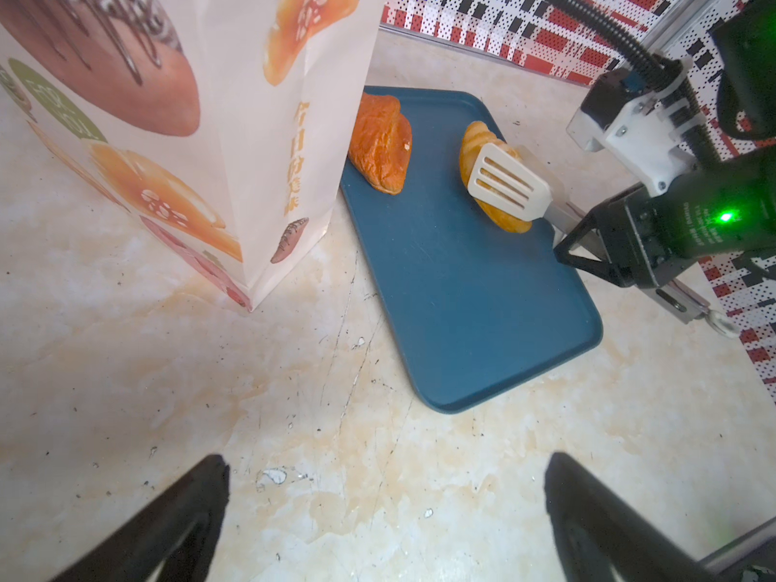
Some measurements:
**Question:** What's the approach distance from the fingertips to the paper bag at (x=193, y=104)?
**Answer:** Approximately 60 millimeters

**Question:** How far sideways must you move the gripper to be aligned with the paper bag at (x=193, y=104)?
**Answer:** Left 62 millimeters

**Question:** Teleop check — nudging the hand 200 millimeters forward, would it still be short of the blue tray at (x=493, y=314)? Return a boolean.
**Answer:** True

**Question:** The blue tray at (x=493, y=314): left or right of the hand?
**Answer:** Right

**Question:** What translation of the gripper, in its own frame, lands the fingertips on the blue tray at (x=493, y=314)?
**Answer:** Right 121 millimeters, down 99 millimeters, forward 247 millimeters

